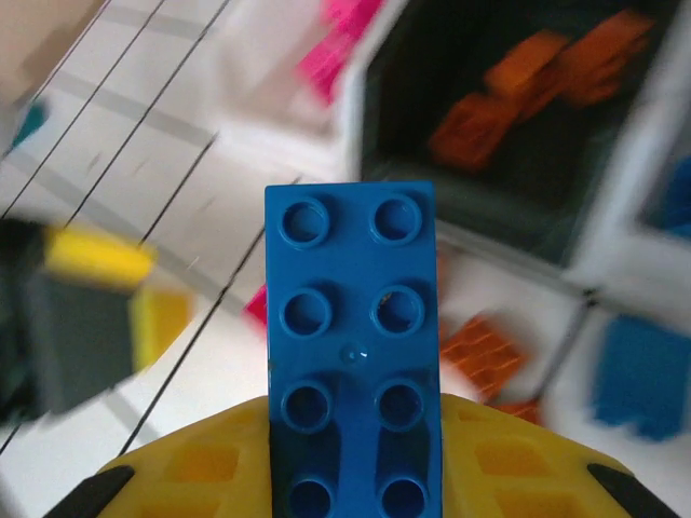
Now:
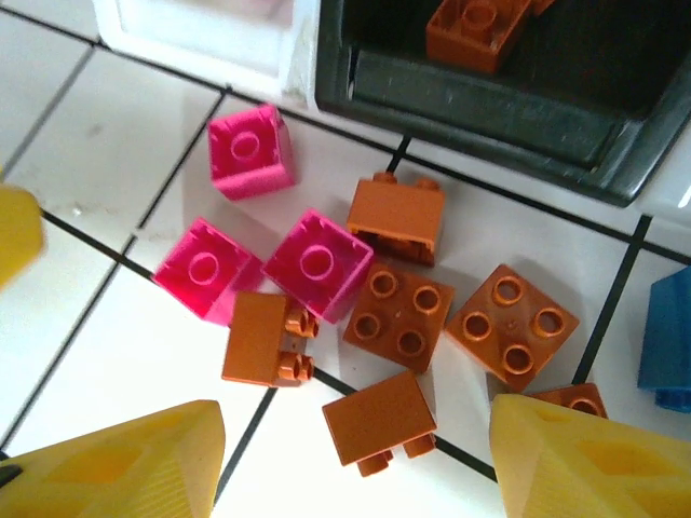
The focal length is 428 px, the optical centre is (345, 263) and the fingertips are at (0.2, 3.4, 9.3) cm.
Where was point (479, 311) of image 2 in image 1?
[461, 342]
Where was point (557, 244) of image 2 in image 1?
[528, 300]
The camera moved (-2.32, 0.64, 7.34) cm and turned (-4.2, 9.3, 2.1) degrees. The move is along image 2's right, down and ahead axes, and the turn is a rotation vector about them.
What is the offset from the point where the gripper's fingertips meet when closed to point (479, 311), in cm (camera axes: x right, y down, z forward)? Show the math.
Match in image 1: (461, 342)
Lens distortion: small
Without the rotation = (461, 342) rotated by (4.2, -9.3, -2.1) degrees = (390, 305)
Shift in x = 390 - 479 = -89 px
Pixels from centre = 390 - 345 = 45 px
Depth = (focal length × move right - pixels from centre × move ahead) / shift = (428 × (-2.32) - 45 × 7.34) / (-89) = (-992.96 - 330.3) / (-89) = -1323.26 / (-89) = 14.9 cm
Right of the camera = (x - centre x) × depth / focal length = (479 - 345) × 14.9 / 428 = 4.7 cm
Down from the camera = (y - centre y) × depth / focal length = (311 - 263) × 14.9 / 428 = 1.7 cm
Offset = (right, down, depth) - fingertips = (4.7, 1.7, 14.9) - (0.2, 3.4, 9.3) = (4.5, -1.7, 5.6) cm
If I closed now, would that point be between the fingertips? no
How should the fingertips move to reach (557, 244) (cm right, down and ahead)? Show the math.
Match in image 1: (528, 300)
Lens distortion: small
Without the rotation = (528, 300) rotated by (4.2, -9.3, -2.1) degrees = (451, 262)
Shift in x = 451 - 557 = -106 px
Pixels from centre = 451 - 345 = 106 px
Depth = (focal length × move right - pixels from centre × move ahead) / shift = (428 × (-2.32) - 106 × 7.34) / (-106) = (-992.96 - 778.04) / (-106) = -1771 / (-106) = 16.7 cm
Right of the camera = (x - centre x) × depth / focal length = (557 - 345) × 16.7 / 428 = 8.3 cm
Down from the camera = (y - centre y) × depth / focal length = (244 - 263) × 16.7 / 428 = -0.7 cm
Offset = (right, down, depth) - fingertips = (8.3, -0.7, 16.7) - (0.2, 3.4, 9.3) = (8.1, -4.1, 7.4) cm
If I closed now, would that point be between the fingertips? no
